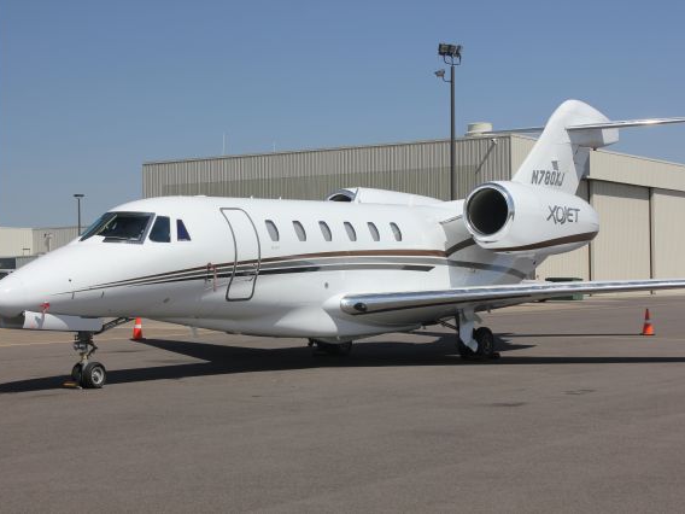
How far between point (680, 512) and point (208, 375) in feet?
31.6

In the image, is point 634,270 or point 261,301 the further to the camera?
point 634,270

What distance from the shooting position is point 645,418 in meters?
10.4

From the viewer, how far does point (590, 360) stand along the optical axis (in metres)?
17.1

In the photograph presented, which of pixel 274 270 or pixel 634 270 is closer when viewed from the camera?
pixel 274 270

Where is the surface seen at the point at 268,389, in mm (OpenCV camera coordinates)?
(-982, 1748, 13434)

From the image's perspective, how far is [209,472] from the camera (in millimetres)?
7856

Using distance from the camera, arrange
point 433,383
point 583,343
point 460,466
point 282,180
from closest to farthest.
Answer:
point 460,466
point 433,383
point 583,343
point 282,180

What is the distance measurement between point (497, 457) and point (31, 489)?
12.0ft

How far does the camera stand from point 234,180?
56323 millimetres

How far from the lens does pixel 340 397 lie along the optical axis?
41.0 ft

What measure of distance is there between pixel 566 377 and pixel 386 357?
467 centimetres

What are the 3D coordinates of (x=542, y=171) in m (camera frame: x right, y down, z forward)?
(4.14, -1.76, 21.06)

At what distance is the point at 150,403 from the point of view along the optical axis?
12031 millimetres

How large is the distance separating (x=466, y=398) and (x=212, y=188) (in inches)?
1804

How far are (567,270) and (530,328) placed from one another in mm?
27165

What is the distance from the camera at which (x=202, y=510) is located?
260 inches

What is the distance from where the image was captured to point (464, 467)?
7918 millimetres

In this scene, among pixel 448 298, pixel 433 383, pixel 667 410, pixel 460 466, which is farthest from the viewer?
pixel 448 298

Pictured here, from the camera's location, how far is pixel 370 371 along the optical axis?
1590 cm

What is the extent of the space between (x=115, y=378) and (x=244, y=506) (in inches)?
340

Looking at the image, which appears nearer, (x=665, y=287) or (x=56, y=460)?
(x=56, y=460)

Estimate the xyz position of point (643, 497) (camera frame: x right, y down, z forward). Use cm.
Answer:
(203, 163, 687)
